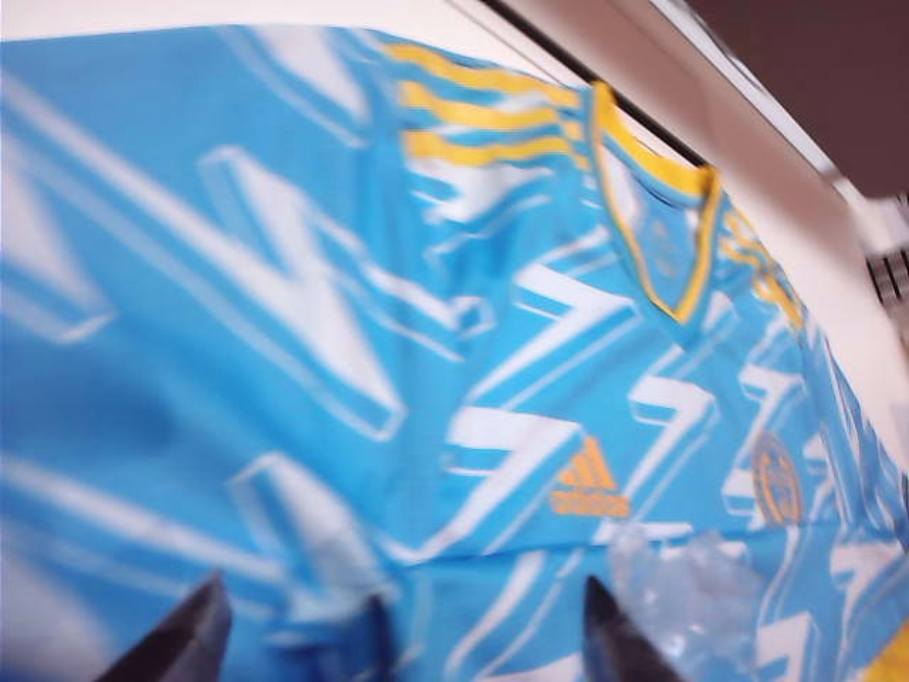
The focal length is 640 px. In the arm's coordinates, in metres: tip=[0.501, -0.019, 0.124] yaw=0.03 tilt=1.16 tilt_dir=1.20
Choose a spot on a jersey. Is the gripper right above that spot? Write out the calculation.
Jersey: pixel (426, 284)
Where the gripper would land: (181, 629)
Error right in the image ≈ 0.057 m
Error up in the image ≈ 0.118 m
Image right, in the arm's axes = (cos(yaw), sin(yaw)) = (cos(0.03), sin(0.03)) = (1.000, 0.030)
Image up, in the arm's axes = (-sin(yaw), cos(yaw)) = (-0.030, 1.000)
Move = error right × image right + error up × image up = 0.057 × (1.000, 0.030) + 0.118 × (-0.030, 1.000) = (0.053, 0.120) m
Target = tip + move = (0.501, -0.019) + (0.053, 0.120) = (0.554, 0.101) m
Length of the move = √(0.053² + 0.120²) = 0.131 m
Lined up (within 0.02 m)? 0.131 ≥ 0.02, so no
